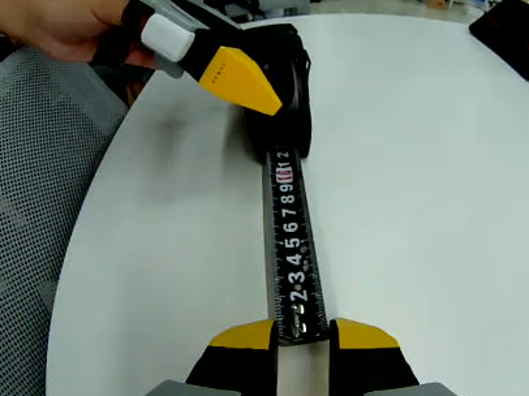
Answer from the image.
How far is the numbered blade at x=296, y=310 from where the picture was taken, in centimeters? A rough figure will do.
11
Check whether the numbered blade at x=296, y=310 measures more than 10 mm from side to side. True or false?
true
